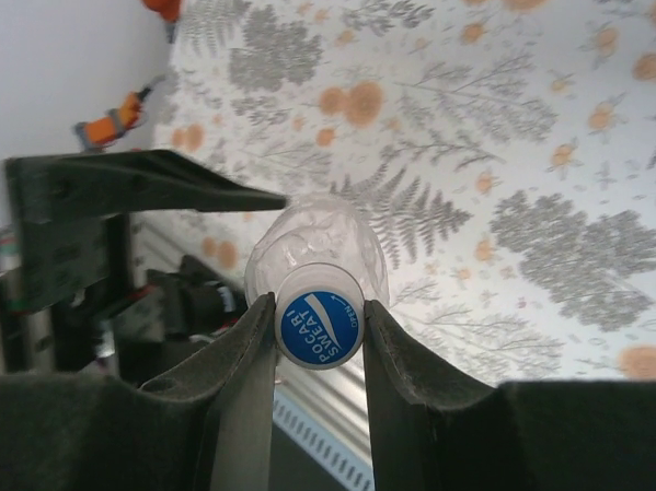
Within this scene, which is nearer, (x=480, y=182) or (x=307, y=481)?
(x=307, y=481)

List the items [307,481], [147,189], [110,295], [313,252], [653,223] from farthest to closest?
[653,223] > [110,295] > [147,189] > [313,252] > [307,481]

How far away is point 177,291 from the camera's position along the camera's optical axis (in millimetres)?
501

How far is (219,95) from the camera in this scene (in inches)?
22.95

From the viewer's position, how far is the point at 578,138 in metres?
0.329

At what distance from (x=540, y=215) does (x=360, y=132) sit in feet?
0.638

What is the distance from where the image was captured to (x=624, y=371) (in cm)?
31.3

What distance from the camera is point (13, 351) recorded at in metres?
0.178

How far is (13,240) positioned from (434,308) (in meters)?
0.330

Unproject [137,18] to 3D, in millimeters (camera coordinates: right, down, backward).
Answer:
(-291, -348, -655)

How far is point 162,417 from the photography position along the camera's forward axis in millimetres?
32

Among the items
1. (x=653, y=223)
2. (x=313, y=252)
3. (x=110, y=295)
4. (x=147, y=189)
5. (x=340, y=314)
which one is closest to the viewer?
(x=340, y=314)

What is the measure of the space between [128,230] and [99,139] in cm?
53.2

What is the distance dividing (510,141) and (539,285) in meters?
0.122

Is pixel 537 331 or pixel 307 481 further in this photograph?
pixel 537 331

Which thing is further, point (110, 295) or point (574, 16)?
point (574, 16)

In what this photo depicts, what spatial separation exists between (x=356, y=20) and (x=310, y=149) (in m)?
0.141

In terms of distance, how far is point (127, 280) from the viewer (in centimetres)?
24.8

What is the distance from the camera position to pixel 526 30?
35.1cm

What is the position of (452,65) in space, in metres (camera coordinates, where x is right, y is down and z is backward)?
(0.112, -0.163, -0.388)

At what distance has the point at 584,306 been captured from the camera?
328 millimetres

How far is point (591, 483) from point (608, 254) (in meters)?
0.347

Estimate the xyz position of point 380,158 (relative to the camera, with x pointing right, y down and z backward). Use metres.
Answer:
(0.053, -0.088, -0.434)
